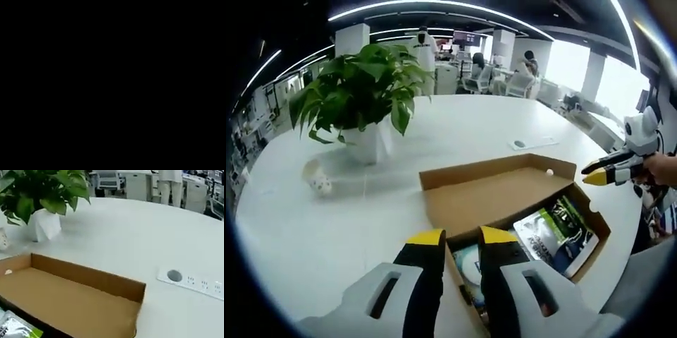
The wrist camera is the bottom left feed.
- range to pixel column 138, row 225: 58.0 centimeters
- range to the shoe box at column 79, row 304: 22.9 centimeters
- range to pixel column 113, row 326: 18.6 centimeters
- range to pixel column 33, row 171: 35.1 centimeters
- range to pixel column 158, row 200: 314.0 centimeters
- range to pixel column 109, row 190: 324.8 centimeters
